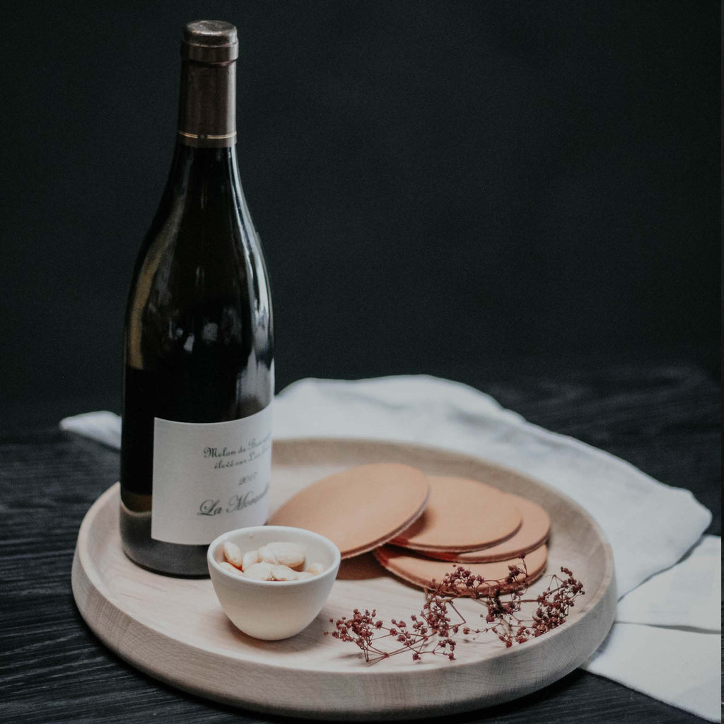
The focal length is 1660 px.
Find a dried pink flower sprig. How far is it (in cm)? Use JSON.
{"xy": [446, 629], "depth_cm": 82.6}
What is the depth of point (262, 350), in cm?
92.7
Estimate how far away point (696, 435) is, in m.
1.189
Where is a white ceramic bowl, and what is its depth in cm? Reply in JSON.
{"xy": [273, 595], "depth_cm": 81.3}
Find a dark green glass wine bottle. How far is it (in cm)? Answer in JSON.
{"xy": [199, 337], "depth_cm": 90.2}
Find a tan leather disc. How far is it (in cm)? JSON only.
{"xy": [440, 568], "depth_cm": 91.1}
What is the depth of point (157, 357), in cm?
90.3
